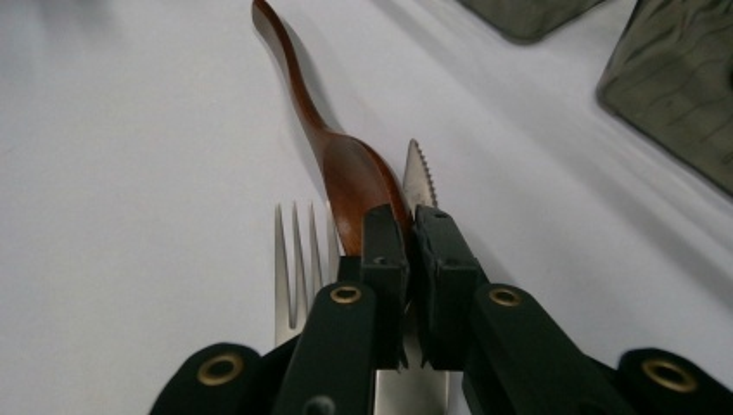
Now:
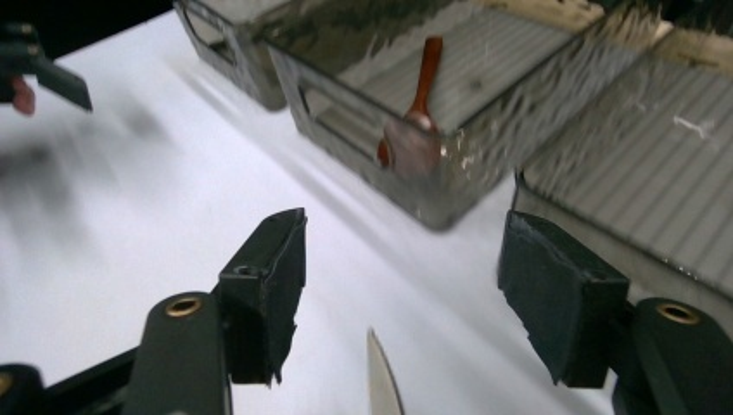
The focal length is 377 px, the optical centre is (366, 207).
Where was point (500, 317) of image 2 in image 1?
[591, 143]
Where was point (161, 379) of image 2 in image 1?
on the gripper
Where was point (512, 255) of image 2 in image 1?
on the gripper
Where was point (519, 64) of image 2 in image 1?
out of view
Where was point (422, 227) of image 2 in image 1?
[501, 37]
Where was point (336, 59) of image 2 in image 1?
out of view
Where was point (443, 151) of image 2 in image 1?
out of view
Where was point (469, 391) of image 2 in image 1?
[532, 219]
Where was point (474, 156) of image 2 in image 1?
out of view
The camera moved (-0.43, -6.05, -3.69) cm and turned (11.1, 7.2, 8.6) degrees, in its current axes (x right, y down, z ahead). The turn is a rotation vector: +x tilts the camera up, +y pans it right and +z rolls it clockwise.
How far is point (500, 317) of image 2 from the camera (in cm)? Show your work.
In image 1: (591, 143)
Lens distortion: small
With the camera's turn undone = (591, 143) rotated by (-11.1, -7.2, -8.6) degrees = (522, 191)
Disparity in y = 191 - 317 = -126 px
Pixels from centre = 191 - 207 = -16 px
Depth = (focal length * move down - pixels from centre * move ahead) / disparity = (377 * (-6.05) - (-16) * (-3.69)) / (-126) = (-2280.85 - 59.04) / (-126) = -2339.89 / (-126) = 18.6 cm
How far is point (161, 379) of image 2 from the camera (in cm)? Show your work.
In image 1: it moves with the camera, so can't triangulate
Depth by eye: about 5.0 cm
